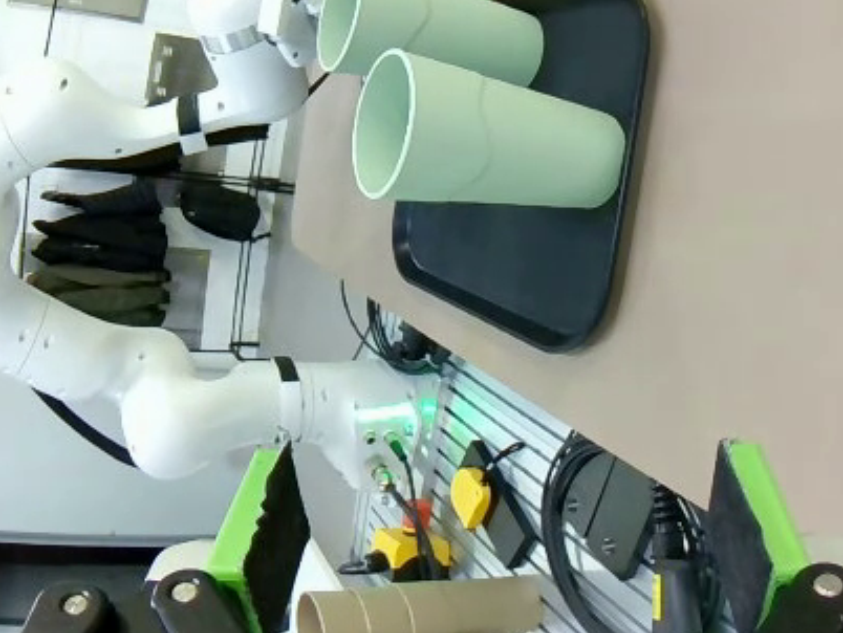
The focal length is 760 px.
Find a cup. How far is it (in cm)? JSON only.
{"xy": [445, 133], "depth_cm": 40.5}
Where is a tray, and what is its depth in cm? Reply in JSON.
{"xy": [529, 269], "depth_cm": 56.9}
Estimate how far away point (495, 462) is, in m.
0.836
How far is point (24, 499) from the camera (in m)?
3.908
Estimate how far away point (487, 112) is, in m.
0.422
